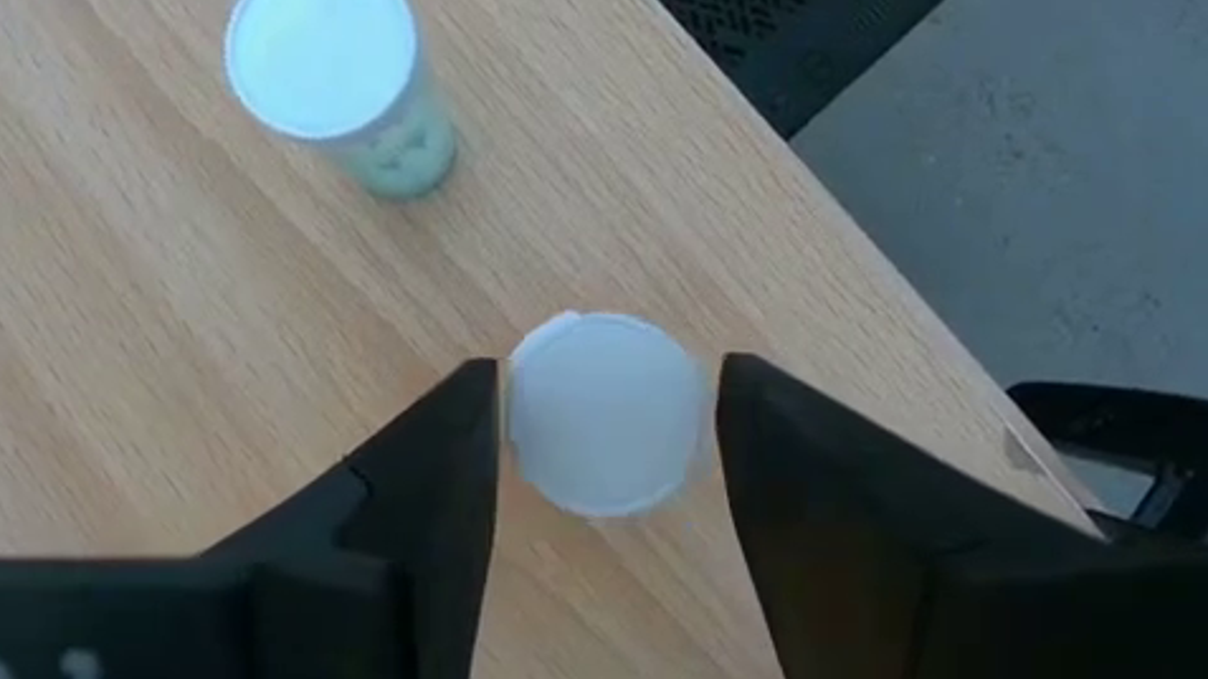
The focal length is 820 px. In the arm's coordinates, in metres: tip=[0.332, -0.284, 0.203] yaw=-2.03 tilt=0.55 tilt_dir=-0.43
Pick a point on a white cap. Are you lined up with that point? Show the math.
White cap: pixel (598, 414)
Spot straight below the gripper: (615, 391)
Gap right in the picture ≈ -0.002 m
Gap up in the picture ≈ -0.002 m
Picture right, in the arm's axes = (cos(yaw), sin(yaw)) = (cos(-2.03), sin(-2.03)) = (-0.443, -0.896)
Picture up, in the arm's axes = (-sin(yaw), cos(yaw)) = (0.896, -0.443)
Move = gap right * picture right + gap up * picture up = -0.002 * (-0.443, -0.896) + (-0.002) * (0.896, -0.443) = (-0.001, 0.003) m
New position = tip + move = (0.332, -0.284) + (-0.001, 0.003) = (0.331, -0.281) m
Distance to move = sqrt((-0.001)^2 + 0.003^2) = 0.003 m
Lined up (within 0.02 m)? 0.003 < 0.02, so yes
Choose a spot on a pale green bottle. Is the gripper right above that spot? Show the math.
Pale green bottle: pixel (335, 59)
Spot straight below the gripper: (615, 391)
Gap right in the picture ≈ -0.037 m
Gap up in the picture ≈ 0.044 m
Picture right, in the arm's axes = (cos(yaw), sin(yaw)) = (cos(-2.03), sin(-2.03)) = (-0.443, -0.896)
Picture up, in the arm's axes = (-sin(yaw), cos(yaw)) = (0.896, -0.443)
Move = gap right * picture right + gap up * picture up = -0.037 * (-0.443, -0.896) + 0.044 * (0.896, -0.443) = (0.056, 0.014) m
New position = tip + move = (0.332, -0.284) + (0.056, 0.014) = (0.388, -0.270) m
Distance to move = sqrt(0.056^2 + 0.014^2) = 0.058 m
Lined up (within 0.02 m)? 0.058 >= 0.02, so no
